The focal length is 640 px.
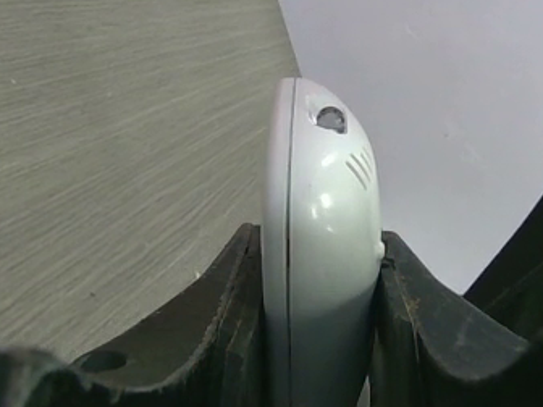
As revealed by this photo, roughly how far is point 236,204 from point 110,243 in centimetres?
15.7

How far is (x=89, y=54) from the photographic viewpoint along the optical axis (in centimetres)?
34.1

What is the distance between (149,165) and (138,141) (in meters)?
0.015

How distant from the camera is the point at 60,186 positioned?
300mm

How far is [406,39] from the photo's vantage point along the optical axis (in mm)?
683

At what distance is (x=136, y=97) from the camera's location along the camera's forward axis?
1.231 ft

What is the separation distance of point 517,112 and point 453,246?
0.578 feet

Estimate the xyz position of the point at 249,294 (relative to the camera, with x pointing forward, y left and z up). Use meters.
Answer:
(0.106, 0.003, -0.015)

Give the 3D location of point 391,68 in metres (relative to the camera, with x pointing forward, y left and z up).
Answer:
(0.697, -0.135, 0.152)

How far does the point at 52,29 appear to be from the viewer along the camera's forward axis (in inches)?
12.47

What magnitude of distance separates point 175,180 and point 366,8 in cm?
38.6

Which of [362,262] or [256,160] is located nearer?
[362,262]

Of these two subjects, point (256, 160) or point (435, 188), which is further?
point (435, 188)

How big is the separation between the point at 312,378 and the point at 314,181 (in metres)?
0.033

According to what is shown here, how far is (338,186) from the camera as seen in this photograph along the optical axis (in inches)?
3.93

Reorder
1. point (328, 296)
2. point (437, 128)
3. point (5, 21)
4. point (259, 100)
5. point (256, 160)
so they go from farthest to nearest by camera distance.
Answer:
point (437, 128) > point (259, 100) > point (256, 160) > point (5, 21) > point (328, 296)

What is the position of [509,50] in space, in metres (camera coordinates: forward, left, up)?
(0.657, -0.258, 0.165)

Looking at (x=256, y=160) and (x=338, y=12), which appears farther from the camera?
(x=338, y=12)

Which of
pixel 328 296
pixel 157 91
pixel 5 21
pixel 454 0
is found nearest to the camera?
pixel 328 296

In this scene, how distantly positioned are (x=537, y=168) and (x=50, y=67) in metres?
0.553

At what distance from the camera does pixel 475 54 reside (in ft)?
2.190

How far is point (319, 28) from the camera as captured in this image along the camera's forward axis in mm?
704

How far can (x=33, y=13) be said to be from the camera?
30.7 centimetres
